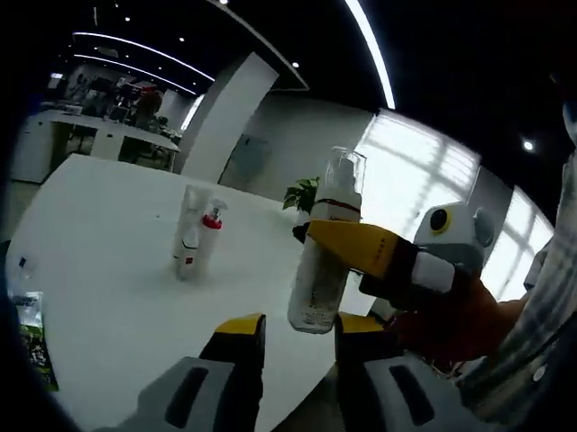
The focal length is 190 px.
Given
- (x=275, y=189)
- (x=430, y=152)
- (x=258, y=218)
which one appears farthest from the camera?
(x=275, y=189)

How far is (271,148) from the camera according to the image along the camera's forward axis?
10.176 feet

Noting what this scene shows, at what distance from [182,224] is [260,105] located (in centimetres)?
395.7

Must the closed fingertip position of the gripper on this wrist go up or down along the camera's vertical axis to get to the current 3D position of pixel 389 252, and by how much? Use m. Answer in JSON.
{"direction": "up", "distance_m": 0.037}

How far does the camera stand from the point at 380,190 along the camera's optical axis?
7.514 ft

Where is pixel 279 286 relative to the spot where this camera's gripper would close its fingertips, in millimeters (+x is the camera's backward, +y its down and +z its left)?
(-379, 113, 45)

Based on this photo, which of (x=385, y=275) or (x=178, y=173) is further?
(x=178, y=173)

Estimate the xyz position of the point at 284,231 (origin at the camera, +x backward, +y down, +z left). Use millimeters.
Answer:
(-1002, 24, 67)

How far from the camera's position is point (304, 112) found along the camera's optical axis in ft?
9.338

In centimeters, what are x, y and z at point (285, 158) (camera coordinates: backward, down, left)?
(-296.8, -111.9, 19.3)

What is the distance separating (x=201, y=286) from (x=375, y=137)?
9.067ft

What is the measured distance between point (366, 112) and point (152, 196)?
2916 millimetres

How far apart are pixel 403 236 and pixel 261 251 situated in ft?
6.793

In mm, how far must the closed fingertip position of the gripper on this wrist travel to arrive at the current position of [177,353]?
222

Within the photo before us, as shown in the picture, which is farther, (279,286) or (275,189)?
(275,189)

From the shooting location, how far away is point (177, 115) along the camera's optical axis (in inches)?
161.71

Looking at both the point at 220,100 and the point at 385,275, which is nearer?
the point at 385,275

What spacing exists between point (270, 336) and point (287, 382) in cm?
10.3

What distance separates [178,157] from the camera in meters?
2.320

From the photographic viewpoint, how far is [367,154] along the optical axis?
238.9cm

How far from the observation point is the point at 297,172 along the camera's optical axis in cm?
286.5

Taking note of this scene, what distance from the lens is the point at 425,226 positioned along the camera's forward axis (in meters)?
0.162

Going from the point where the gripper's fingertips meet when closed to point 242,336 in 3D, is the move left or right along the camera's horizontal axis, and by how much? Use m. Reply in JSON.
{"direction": "left", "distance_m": 0.024}

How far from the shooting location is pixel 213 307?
1.031 ft

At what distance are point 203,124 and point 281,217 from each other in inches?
77.76

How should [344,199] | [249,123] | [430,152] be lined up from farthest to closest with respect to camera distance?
[249,123], [430,152], [344,199]

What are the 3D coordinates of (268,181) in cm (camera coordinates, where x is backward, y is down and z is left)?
(-310.4, -77.0, 48.5)
